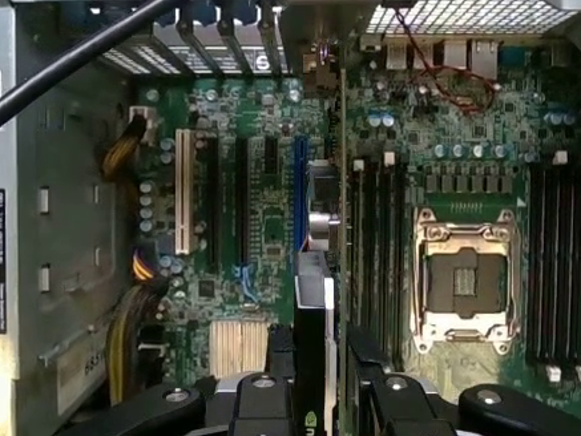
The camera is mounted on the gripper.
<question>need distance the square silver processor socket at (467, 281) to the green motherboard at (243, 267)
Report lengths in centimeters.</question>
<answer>15.6 cm</answer>
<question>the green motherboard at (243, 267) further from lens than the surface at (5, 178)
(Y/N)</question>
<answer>Y</answer>
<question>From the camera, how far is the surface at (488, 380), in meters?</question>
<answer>0.375 m</answer>
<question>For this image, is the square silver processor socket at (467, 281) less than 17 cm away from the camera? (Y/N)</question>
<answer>N</answer>
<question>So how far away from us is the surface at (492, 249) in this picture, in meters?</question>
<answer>0.366 m</answer>
